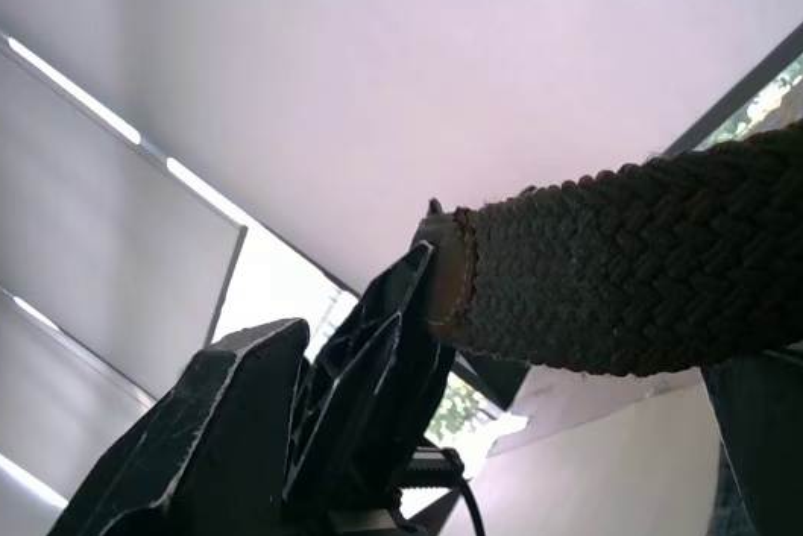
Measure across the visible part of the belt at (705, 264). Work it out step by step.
Actual size ≈ 2.4 cm
Edge pixels: (678, 155), (728, 357)
Size in the image = √((728 - 678)² + (357 - 155)²) = 208 px
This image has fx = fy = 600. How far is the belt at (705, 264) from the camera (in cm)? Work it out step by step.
Distance = focal length · actual size / size in the image = 600 · 2.4 / 208 = 6.9 cm
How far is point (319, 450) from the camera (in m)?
0.157
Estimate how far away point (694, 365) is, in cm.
7.2
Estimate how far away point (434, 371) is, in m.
0.153
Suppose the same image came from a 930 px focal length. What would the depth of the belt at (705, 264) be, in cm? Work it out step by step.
Distance = focal length · actual size / size in the image = 930 · 2.4 / 208 = 10.7 cm
